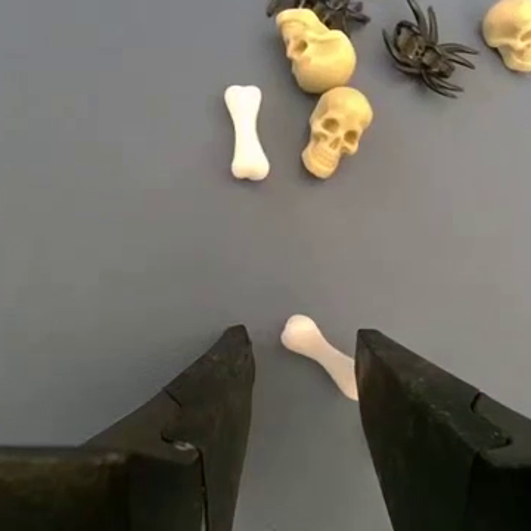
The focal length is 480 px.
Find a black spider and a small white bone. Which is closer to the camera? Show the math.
Black spider: pixel (425, 59), depth ≈ 14.7 cm
Small white bone: pixel (242, 96), depth ≈ 12.1 cm
Depths: 12.1 < 14.7
Closer to the camera: small white bone
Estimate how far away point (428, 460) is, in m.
0.068
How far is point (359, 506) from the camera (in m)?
0.114
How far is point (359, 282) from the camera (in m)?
0.126
